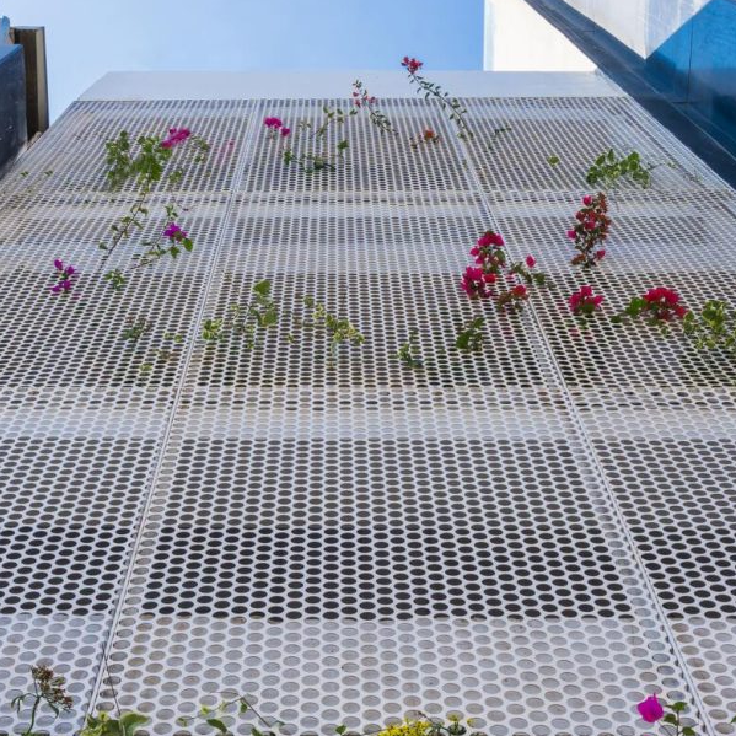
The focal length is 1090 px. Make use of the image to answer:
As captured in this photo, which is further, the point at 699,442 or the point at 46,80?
the point at 46,80

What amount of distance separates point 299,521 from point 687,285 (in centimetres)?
205

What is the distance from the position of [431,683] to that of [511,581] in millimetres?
368

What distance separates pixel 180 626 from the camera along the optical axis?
213 cm

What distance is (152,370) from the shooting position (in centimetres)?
329

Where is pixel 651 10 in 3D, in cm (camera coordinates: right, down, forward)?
(204, -256, 788)

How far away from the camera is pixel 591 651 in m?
2.06

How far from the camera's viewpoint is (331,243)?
440 cm

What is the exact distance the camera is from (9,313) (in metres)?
3.73

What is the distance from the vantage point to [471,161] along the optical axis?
5500 millimetres

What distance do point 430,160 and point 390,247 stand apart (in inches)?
51.9

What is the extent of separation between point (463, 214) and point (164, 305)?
5.04ft

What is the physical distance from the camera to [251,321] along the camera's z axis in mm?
3644

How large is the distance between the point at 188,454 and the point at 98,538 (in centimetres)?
44

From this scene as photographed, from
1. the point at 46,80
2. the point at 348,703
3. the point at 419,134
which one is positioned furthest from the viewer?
the point at 46,80

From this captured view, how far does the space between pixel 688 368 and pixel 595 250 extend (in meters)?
1.13

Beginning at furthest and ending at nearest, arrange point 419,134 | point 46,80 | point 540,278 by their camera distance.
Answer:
1. point 46,80
2. point 419,134
3. point 540,278

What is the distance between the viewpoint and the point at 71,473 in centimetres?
271

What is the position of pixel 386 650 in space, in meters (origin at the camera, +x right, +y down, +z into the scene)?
(0.04, 0.54, 2.07)

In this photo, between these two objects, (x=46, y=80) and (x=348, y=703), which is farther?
(x=46, y=80)

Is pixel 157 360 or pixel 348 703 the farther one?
pixel 157 360

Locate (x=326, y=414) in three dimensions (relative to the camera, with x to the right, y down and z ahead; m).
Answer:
(-0.12, 0.13, 3.01)

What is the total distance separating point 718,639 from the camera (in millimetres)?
2094
